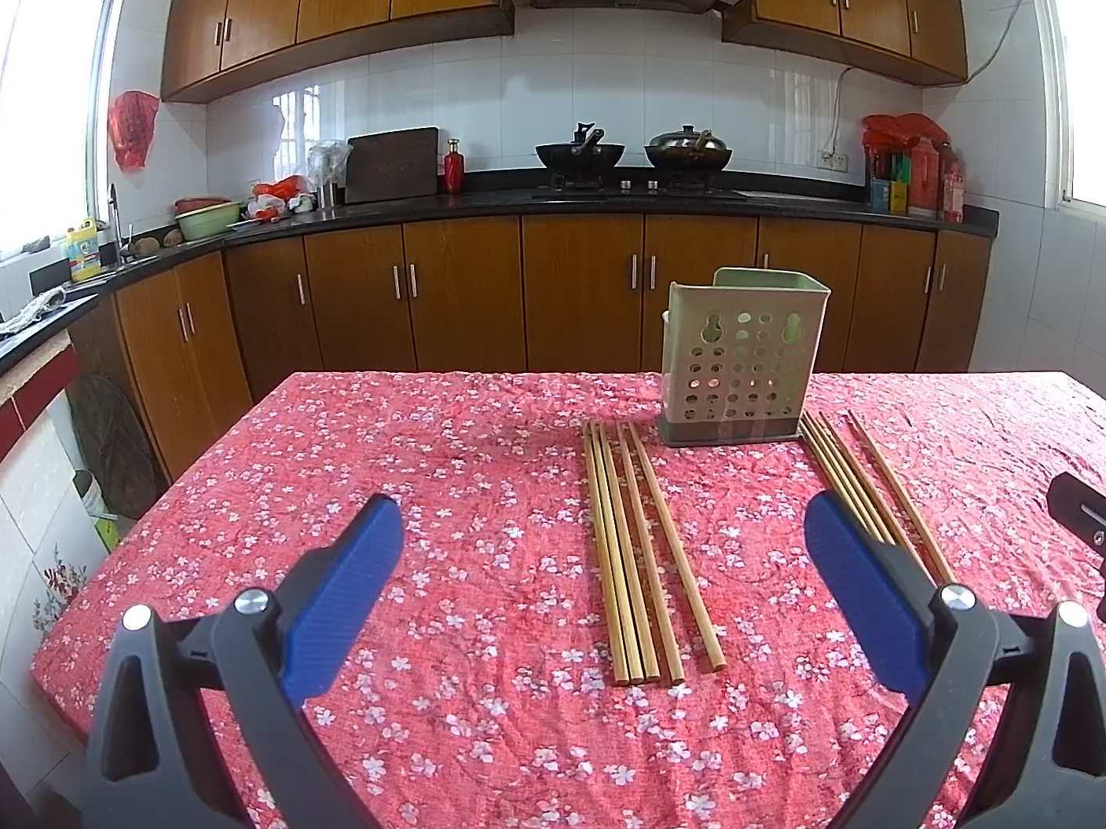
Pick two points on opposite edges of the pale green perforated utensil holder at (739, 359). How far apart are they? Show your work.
True size: about 15.8 cm
Edges: (738, 444), (749, 267)
Apparent size = sqrt((749 - 738)^2 + (444 - 267)^2) = 177 px
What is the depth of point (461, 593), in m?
0.255
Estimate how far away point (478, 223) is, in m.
1.393
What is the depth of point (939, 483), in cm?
34.0
